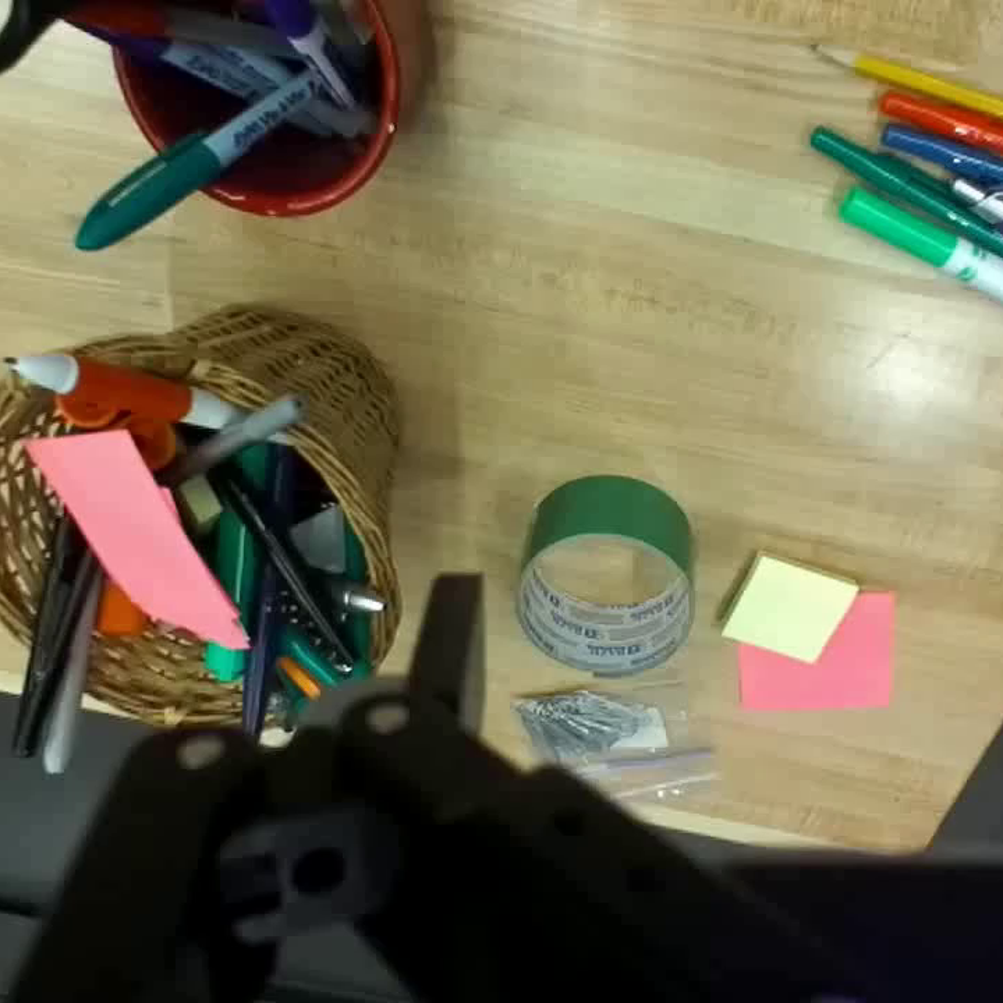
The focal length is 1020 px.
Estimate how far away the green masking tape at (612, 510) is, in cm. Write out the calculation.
Actual size: about 9.6 cm
Edges: (605, 477), (605, 674)
Size in the image = 674 - 477 = 197 px
Distance from the camera = focal length * actual size / size in the image = 1020 * 9.6 / 197 = 49.7 cm
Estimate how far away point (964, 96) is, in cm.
37.0
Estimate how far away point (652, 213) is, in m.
0.41
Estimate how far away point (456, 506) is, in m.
0.50
